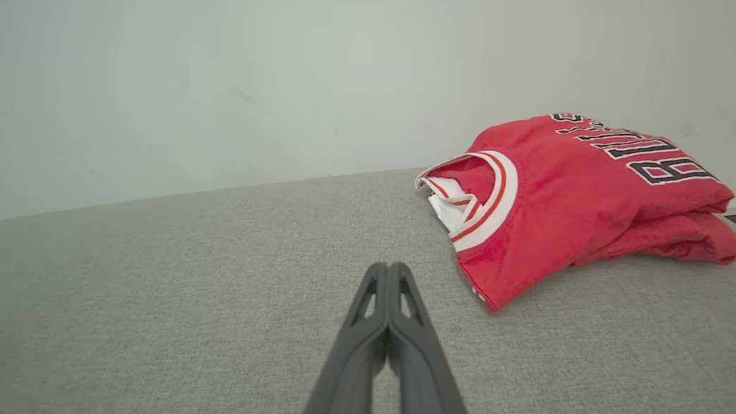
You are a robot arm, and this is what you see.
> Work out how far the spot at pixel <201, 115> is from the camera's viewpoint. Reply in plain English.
It's roughly 69.6 cm from the lens.
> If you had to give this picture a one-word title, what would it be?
Jersey
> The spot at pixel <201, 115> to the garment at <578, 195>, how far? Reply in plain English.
It's about 67.5 cm.
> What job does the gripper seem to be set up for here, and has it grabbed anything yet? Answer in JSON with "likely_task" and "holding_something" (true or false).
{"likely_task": "handling or folding clothing", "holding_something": false}
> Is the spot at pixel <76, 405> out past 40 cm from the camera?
no
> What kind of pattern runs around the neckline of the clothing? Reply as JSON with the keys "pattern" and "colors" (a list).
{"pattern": "stripes", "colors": ["red", "white"]}
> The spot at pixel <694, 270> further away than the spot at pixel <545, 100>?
no
